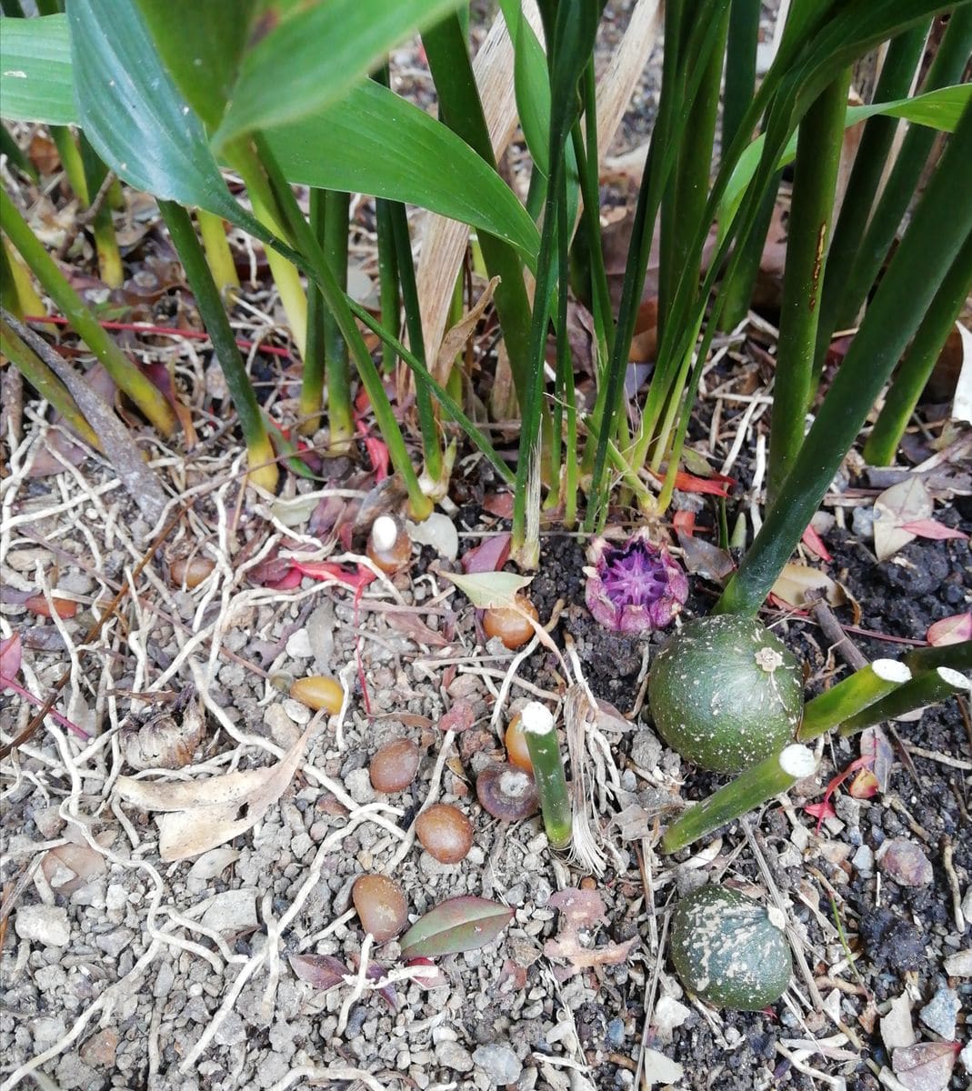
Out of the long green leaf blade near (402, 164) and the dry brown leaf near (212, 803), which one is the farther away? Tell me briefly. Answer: The dry brown leaf is deeper.
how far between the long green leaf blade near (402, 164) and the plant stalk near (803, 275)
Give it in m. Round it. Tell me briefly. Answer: 0.09 m or so.
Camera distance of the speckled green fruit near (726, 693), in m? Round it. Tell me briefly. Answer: The camera is 0.26 m from the speckled green fruit near (726, 693).
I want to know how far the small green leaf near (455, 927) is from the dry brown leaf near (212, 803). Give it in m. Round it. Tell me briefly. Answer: 0.06 m
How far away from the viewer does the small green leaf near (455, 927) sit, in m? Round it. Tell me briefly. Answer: About 0.27 m from the camera.
